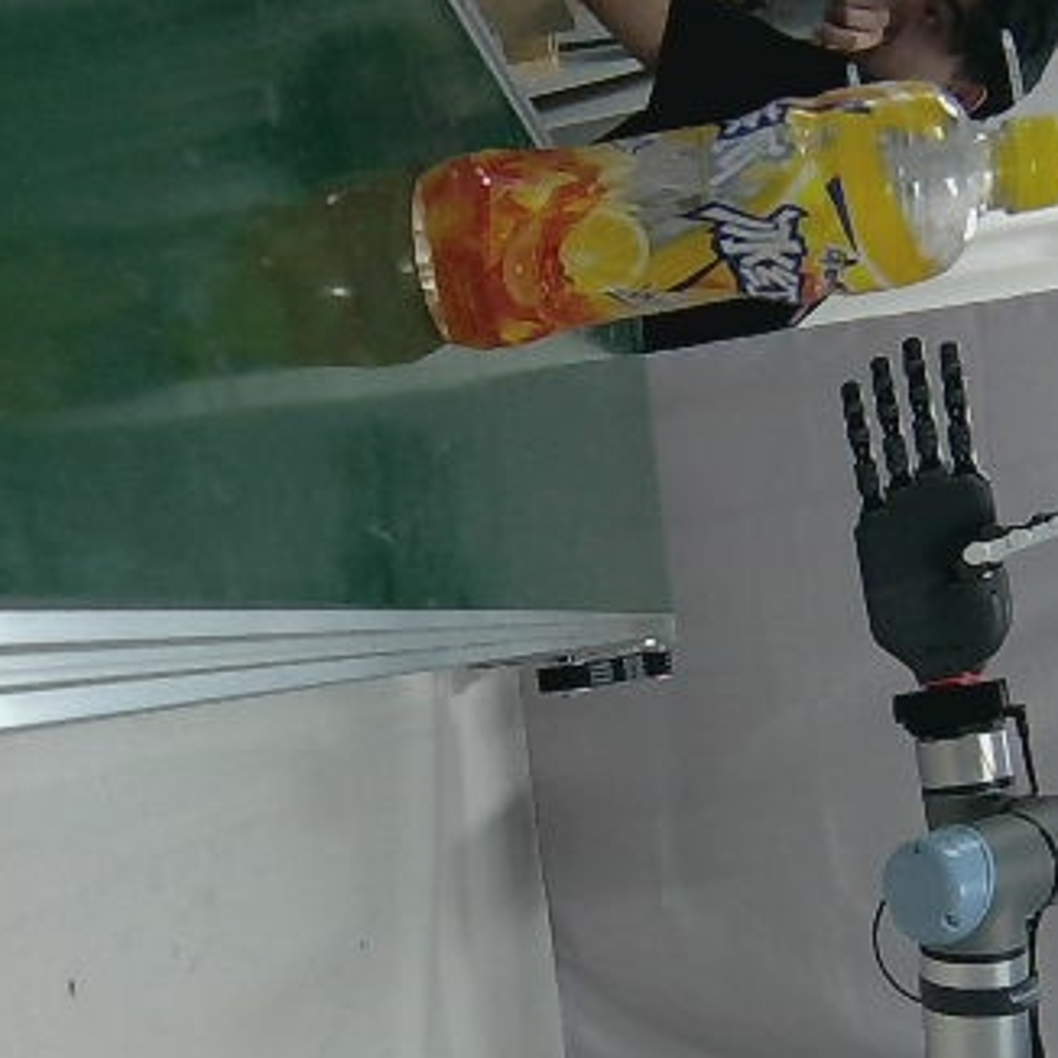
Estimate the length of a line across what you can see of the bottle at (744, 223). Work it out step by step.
Actual span ≈ 5.7 cm
Edge pixels: (727, 125), (758, 298)
Apparent span = √((758 − 727)² + (298 − 125)²) = 176 px
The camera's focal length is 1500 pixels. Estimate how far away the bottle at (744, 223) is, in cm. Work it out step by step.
Distance = focal length × actual span ÷ apparent span = 1500 × 5.7 ÷ 176 = 48.6 cm
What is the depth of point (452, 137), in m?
0.577
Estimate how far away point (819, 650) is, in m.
1.499
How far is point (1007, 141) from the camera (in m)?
0.518
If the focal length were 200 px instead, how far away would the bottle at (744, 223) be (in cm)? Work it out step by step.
Distance = focal length × actual span ÷ apparent span = 200 × 5.7 ÷ 176 = 6.5 cm
